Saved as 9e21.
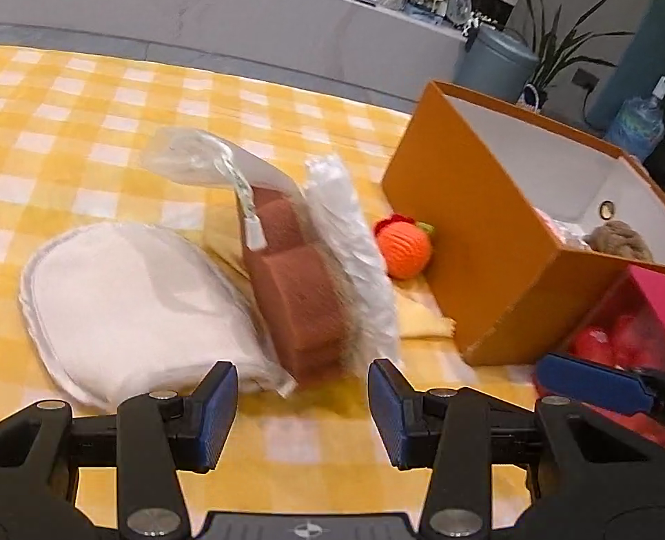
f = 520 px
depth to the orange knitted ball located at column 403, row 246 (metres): 0.376
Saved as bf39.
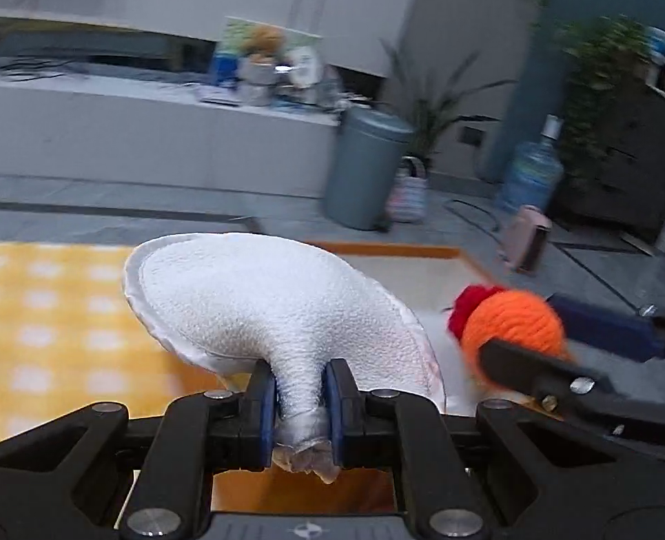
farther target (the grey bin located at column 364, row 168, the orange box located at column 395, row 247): grey bin
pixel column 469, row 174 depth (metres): 2.570
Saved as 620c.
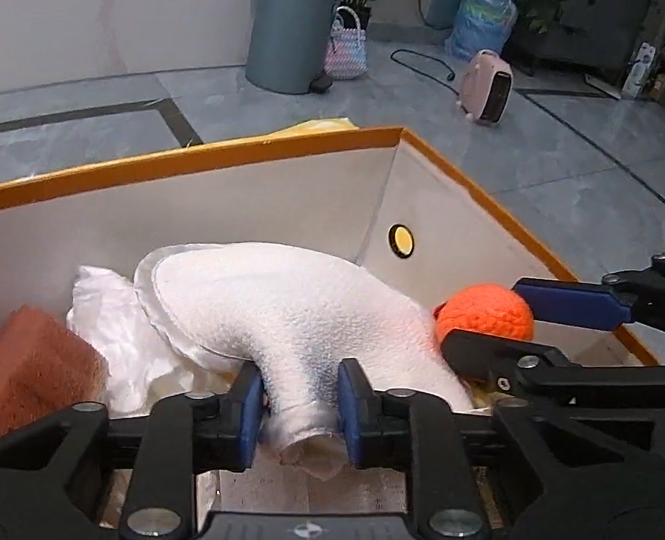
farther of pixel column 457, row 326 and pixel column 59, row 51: pixel column 59, row 51
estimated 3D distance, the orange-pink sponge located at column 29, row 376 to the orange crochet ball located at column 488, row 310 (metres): 0.171
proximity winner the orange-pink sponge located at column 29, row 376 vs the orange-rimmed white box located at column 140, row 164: orange-pink sponge
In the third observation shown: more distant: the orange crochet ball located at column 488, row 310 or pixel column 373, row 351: orange crochet ball located at column 488, row 310
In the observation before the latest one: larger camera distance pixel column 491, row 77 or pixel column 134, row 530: pixel column 491, row 77
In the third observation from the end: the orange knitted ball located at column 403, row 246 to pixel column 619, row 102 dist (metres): 2.614
